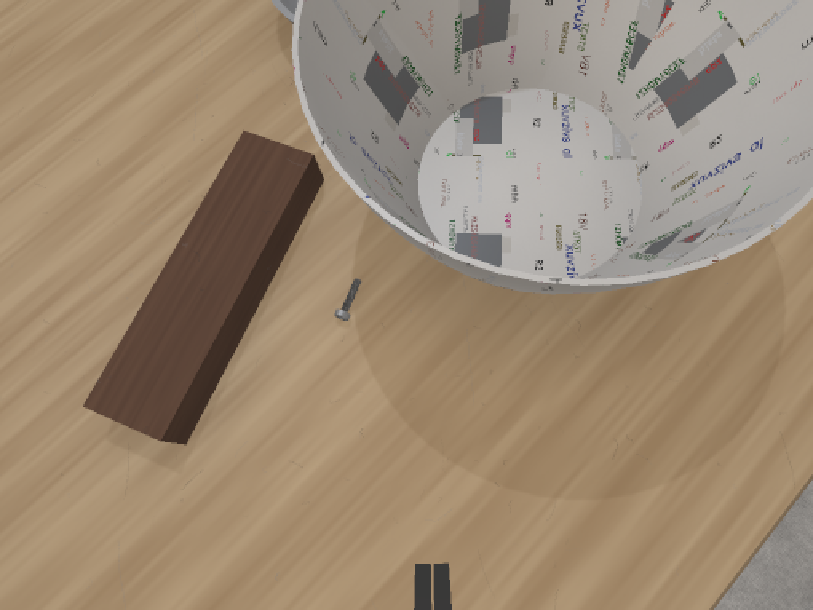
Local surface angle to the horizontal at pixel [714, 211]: 69°
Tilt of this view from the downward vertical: 20°
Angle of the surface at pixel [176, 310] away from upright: 90°
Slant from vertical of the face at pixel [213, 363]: 1°
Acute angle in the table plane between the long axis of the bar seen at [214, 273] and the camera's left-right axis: 67°
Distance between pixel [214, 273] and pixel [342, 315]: 4.7 centimetres
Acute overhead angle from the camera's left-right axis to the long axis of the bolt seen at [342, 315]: 68°
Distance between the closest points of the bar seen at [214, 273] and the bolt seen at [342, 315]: 3.0 centimetres
